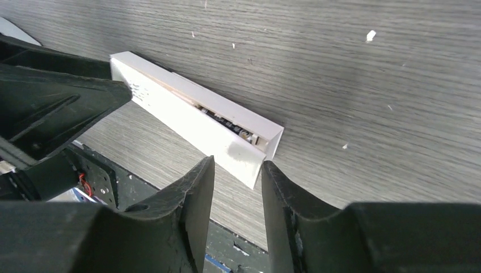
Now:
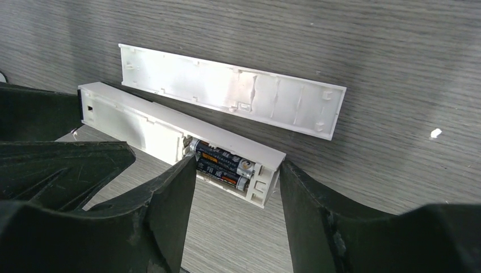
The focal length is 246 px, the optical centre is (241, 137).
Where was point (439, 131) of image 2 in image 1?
[374, 33]
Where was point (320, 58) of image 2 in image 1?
out of view
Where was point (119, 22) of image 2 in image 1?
out of view
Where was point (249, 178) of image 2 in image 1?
moved
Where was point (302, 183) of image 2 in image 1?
on the gripper
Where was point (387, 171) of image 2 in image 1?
[334, 82]
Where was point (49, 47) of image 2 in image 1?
[68, 12]
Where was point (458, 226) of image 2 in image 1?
on the gripper
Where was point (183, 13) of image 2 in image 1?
out of view
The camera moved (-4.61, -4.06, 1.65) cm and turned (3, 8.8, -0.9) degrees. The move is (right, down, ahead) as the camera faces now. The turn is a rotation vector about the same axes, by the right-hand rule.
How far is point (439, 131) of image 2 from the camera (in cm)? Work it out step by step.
Match in image 1: (374, 33)
Lens distortion: small
With the camera's turn undone = (374, 33) rotated by (-3, -8.8, 0.9) degrees = (328, 56)
Disparity in x = 328 - 439 = -111 px
Pixels from centre = 328 - 241 = 87 px
Depth = (focal length × move right - pixels from centre × move ahead) / disparity = (246 × (-4.61) - 87 × 1.65) / (-111) = (-1134.06 - 143.55) / (-111) = -1277.61 / (-111) = 11.5 cm
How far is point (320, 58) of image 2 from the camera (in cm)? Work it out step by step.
Match in image 1: out of view, so can't triangulate
Depth ≈ 12.3 cm
